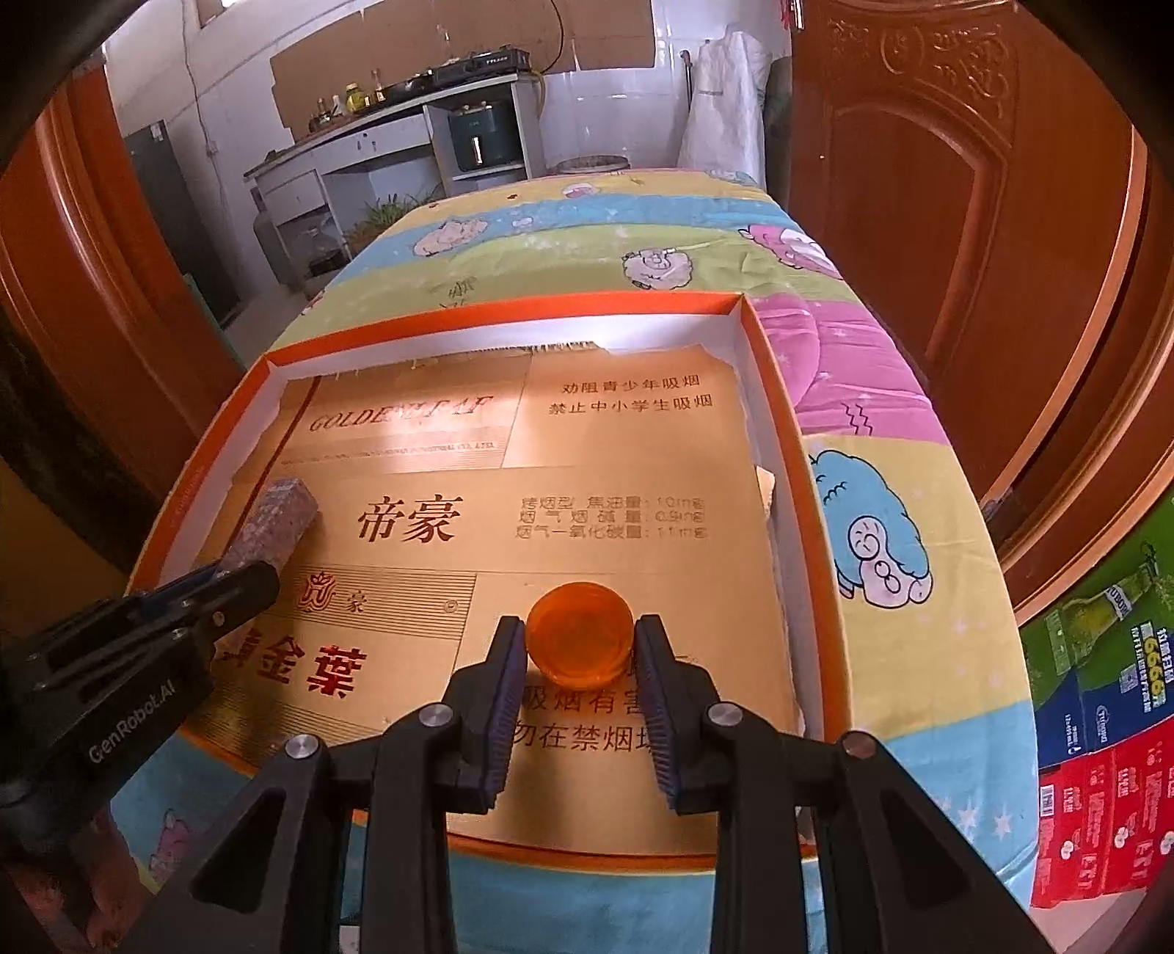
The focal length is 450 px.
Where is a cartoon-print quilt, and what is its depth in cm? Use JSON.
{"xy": [935, 660], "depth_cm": 11.8}
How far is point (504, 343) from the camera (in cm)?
22.9
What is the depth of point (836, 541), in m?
0.152
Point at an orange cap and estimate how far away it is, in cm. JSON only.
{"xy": [580, 627], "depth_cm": 11.7}
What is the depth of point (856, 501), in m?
0.159
